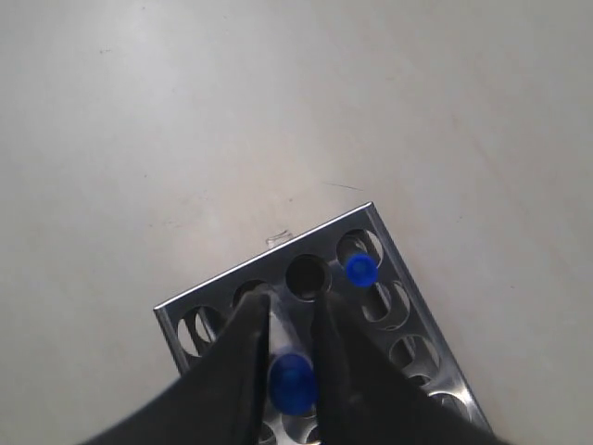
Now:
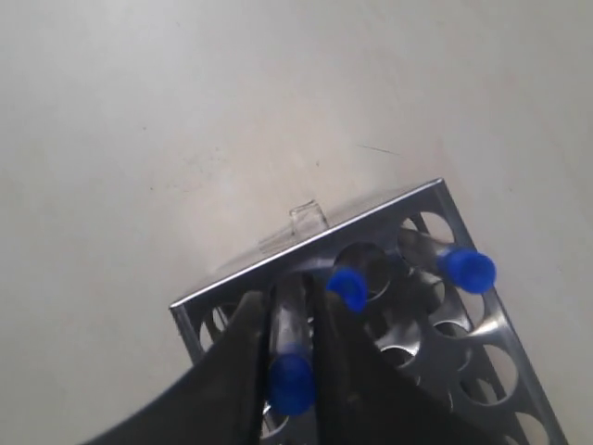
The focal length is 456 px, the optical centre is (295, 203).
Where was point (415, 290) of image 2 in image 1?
[353, 293]
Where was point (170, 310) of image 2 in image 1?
[154, 311]
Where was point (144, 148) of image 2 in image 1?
[144, 191]
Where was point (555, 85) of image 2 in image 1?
[492, 128]
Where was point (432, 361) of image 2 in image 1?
hidden
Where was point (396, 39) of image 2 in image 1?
[353, 95]
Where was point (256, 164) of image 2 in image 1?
[238, 201]
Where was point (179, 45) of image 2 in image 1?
[174, 107]
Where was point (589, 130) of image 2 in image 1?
[525, 164]
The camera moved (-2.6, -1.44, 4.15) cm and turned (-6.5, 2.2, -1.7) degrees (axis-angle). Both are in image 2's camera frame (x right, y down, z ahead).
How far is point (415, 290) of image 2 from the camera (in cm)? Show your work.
Same point in image 1: (353, 293)
Lens distortion: small
With the camera's turn undone = (353, 293) rotated by (6.5, -2.2, 1.7) degrees = (333, 241)
Disparity in x = 333 - 415 = -82 px
Pixels from centre = 333 - 295 = 38 px
Depth = (focal length * move right - pixels from centre * move ahead) / disparity = (456 * (-2.6) - 38 * 4.15) / (-82) = (-1185.6 - 157.7) / (-82) = -1343.3 / (-82) = 16.4 cm
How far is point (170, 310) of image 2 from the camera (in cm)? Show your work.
Same point in image 1: (154, 311)
Lens distortion: small
With the camera's turn undone = (154, 311) rotated by (6.5, -2.2, 1.7) degrees = (135, 254)
Disparity in y = 254 - 310 = -56 px
Pixels from centre = 254 - 203 = 51 px
Depth = (focal length * move down - pixels from centre * move ahead) / disparity = (456 * (-1.44) - 51 * 4.15) / (-56) = (-656.64 - 211.65) / (-56) = -868.29 / (-56) = 15.5 cm
